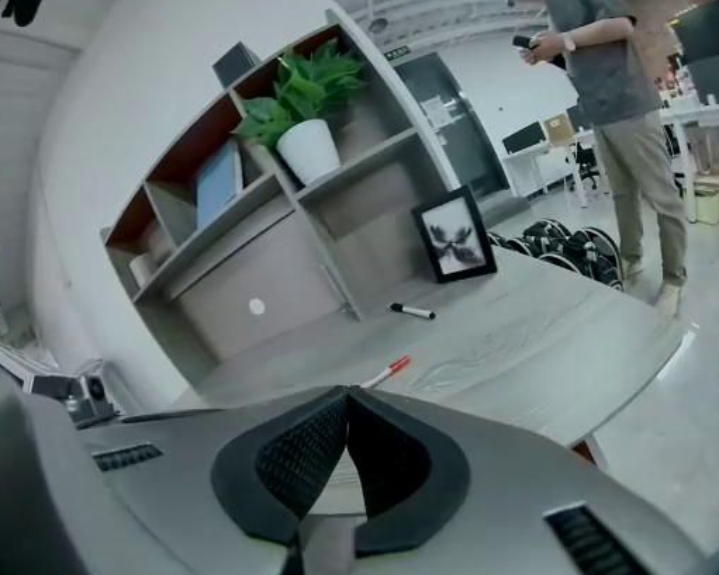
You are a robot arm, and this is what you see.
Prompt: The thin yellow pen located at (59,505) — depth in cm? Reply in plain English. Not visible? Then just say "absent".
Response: absent

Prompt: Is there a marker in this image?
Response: yes

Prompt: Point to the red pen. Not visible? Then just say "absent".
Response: (384,374)

